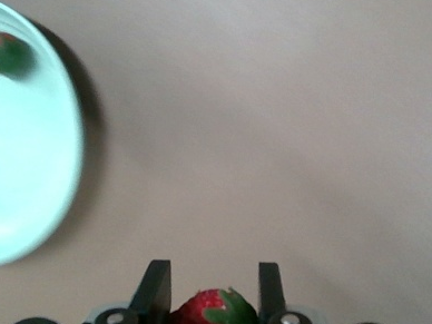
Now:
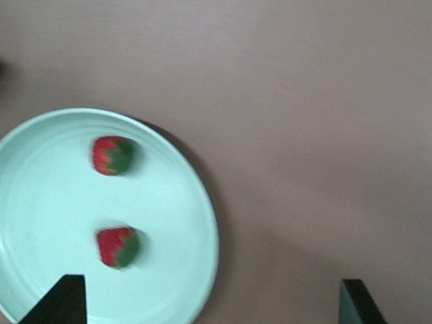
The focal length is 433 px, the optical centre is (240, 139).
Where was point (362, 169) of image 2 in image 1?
[250, 133]
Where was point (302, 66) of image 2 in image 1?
[214, 6]
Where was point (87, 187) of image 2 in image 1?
out of view
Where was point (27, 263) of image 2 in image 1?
out of view
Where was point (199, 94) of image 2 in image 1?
[105, 12]
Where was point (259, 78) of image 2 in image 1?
[168, 9]
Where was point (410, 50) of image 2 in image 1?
[329, 15]
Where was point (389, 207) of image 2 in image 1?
[268, 181]
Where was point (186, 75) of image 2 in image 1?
out of view
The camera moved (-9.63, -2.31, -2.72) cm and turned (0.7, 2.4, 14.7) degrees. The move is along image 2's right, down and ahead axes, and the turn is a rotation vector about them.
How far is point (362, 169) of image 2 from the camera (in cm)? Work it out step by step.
Match in image 1: (250, 133)
Lens distortion: small
Corrected for the turn = (250, 133) rotated by (-0.7, -2.4, -14.7) degrees = (231, 138)
Shift in x = 231 - 362 = -131 px
Pixels from centre = 231 - 240 = -9 px
Depth = (focal length * move right - pixels from centre * move ahead) / shift = (433 * (-9.63) - (-9) * (-2.72)) / (-131) = (-4169.79 - 24.48) / (-131) = -4194.27 / (-131) = 32.0 cm
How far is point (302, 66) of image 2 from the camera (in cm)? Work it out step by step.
Match in image 1: (214, 6)
Lens distortion: small
Corrected for the turn = (214, 6) rotated by (-0.7, -2.4, -14.7) degrees = (164, 24)
Shift in x = 164 - 302 = -138 px
Pixels from centre = 164 - 240 = -76 px
Depth = (focal length * move right - pixels from centre * move ahead) / shift = (433 * (-9.63) - (-76) * (-2.72)) / (-138) = (-4169.79 - 206.72) / (-138) = -4376.51 / (-138) = 31.7 cm
